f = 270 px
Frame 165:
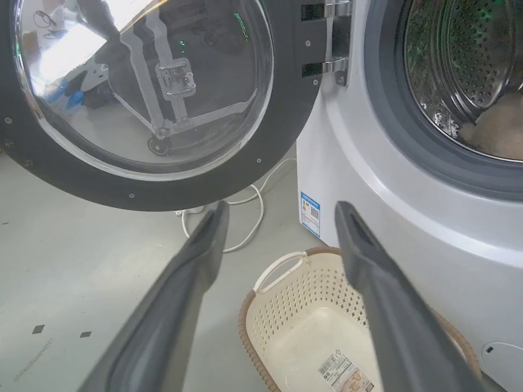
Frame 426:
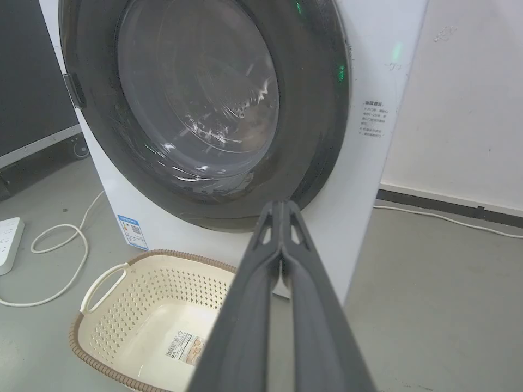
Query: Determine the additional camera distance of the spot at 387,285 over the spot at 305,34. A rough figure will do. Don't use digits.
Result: sixteen inches
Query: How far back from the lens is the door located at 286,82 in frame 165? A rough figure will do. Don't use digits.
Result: fifteen inches
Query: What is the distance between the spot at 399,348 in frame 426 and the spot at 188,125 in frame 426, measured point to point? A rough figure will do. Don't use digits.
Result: twenty-five inches
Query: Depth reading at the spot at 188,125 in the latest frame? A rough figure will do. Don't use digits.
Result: twenty-one inches
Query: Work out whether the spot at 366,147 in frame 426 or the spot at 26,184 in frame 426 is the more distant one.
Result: the spot at 26,184 in frame 426
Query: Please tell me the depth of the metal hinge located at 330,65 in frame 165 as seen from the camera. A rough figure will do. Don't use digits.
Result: sixteen inches
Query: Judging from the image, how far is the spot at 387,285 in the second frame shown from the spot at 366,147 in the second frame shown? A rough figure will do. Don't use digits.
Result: nineteen inches
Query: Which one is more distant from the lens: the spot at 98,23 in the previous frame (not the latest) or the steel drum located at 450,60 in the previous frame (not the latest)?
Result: the steel drum located at 450,60 in the previous frame (not the latest)
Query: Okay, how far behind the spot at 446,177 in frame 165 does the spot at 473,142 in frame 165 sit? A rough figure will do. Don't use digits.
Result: six inches
